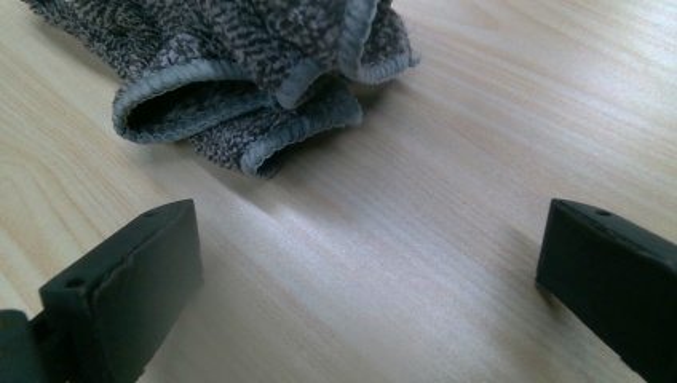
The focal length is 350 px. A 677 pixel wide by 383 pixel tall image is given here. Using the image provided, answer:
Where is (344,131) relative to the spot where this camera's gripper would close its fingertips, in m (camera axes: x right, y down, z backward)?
(-0.007, -0.029, -0.006)

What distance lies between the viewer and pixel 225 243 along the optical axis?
10.1 centimetres

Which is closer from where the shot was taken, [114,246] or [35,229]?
[114,246]

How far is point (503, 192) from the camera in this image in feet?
0.356

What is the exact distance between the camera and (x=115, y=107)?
0.093 m

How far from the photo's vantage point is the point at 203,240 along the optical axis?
0.102m

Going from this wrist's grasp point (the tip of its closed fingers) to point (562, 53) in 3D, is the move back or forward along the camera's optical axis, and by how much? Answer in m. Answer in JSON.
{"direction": "forward", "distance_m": 0.023}

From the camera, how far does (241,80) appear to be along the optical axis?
0.095m

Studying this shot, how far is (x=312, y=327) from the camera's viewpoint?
0.298 ft

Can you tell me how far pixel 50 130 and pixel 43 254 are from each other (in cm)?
4.7

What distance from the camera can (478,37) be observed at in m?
0.140

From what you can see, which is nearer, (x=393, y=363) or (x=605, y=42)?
(x=393, y=363)

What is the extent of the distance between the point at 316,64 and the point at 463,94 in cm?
7.0

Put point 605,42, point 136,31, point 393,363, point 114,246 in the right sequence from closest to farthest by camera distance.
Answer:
point 114,246 → point 393,363 → point 136,31 → point 605,42

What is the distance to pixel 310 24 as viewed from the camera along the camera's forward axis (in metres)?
0.068

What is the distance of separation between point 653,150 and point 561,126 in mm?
30

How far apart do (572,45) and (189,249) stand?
0.158 metres

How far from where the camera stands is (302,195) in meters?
0.108

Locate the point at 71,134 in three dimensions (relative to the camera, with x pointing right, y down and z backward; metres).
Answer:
(-0.092, -0.020, -0.118)

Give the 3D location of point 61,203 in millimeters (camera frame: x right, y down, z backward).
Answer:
(-86, 3, -107)

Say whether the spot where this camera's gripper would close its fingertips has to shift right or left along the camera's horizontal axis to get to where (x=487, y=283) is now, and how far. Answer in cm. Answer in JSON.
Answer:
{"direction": "right", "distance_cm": 3.3}

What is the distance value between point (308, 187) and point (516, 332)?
7.0cm

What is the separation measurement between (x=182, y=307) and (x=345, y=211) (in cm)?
5.1

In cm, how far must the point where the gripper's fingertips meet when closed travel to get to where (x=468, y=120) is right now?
5.1

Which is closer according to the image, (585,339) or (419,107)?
(585,339)

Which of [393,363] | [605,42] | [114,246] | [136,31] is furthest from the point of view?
[605,42]

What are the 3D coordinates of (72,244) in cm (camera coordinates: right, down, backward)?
(-7.8, 1.5, -10.1)
